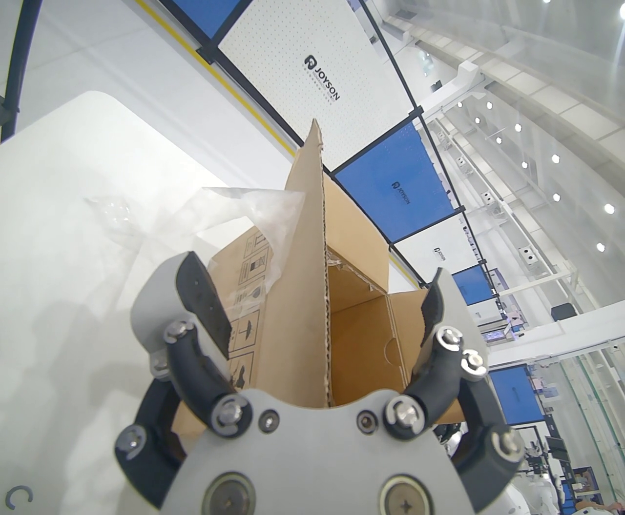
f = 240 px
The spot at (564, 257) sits 4.72m from the camera.
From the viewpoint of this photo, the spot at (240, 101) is 1.90m away.
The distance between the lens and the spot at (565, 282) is 4.56m.
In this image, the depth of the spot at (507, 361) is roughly 4.49m.
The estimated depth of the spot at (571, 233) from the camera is 4.67m.
